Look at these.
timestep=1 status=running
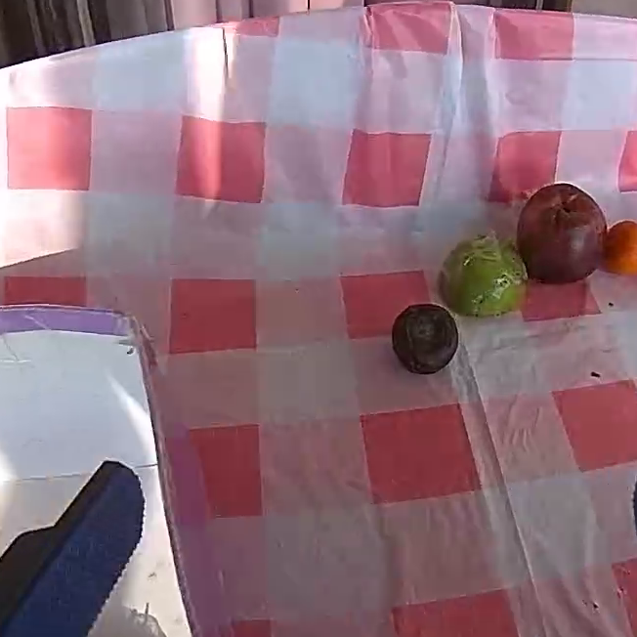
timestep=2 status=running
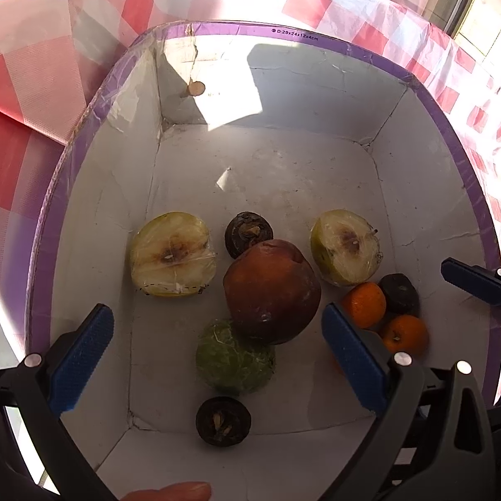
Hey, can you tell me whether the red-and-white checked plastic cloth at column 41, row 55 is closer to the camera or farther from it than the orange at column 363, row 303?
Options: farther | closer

closer

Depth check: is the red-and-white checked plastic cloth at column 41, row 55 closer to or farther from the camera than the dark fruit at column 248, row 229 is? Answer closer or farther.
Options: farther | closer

closer

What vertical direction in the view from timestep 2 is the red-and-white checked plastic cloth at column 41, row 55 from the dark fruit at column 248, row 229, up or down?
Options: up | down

up

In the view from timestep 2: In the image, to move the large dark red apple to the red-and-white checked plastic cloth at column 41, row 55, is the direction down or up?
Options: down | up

up

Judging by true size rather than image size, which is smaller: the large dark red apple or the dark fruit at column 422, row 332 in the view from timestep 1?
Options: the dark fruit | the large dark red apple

the dark fruit

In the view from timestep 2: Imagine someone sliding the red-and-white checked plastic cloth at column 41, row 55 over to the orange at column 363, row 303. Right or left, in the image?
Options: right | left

right

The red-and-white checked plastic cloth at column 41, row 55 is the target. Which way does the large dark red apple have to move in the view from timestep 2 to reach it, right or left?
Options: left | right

left

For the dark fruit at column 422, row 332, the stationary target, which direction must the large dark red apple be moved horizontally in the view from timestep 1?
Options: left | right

left

